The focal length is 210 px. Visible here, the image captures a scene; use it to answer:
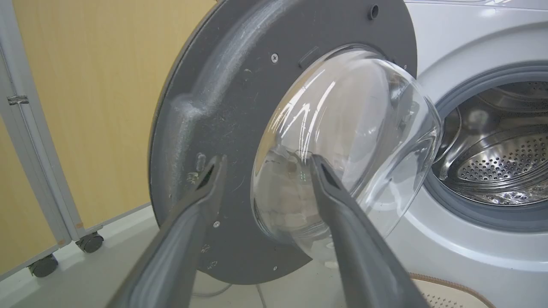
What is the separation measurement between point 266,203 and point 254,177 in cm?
3.4

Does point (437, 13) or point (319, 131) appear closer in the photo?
point (319, 131)

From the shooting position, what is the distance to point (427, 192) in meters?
0.483

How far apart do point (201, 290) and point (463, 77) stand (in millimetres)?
810

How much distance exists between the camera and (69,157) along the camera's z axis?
528mm

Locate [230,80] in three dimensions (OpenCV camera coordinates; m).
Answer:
(-0.034, -0.056, 0.168)

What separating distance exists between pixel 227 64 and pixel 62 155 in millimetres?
616

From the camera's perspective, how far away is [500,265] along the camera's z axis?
1.378ft

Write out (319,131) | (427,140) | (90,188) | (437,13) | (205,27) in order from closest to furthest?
(205,27)
(319,131)
(427,140)
(437,13)
(90,188)

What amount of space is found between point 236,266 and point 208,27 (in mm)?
250

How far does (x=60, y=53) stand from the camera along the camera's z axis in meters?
0.442

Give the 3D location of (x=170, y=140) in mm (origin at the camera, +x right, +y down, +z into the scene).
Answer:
(-80, -8, 163)

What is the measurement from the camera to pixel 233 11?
16.8 cm

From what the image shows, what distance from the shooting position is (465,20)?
0.349 meters

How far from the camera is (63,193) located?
544 mm

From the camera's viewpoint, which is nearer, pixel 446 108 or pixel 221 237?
pixel 221 237

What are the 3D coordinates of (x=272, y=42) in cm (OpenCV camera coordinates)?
(0.0, -9.3, 17.9)

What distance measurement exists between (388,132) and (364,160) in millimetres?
44

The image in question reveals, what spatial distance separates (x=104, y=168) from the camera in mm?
607

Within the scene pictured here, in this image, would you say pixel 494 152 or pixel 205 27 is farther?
pixel 494 152

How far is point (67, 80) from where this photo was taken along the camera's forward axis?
1.543 ft

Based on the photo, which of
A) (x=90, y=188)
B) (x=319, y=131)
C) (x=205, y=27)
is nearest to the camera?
(x=205, y=27)

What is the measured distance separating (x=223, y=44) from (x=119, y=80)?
54.9 centimetres
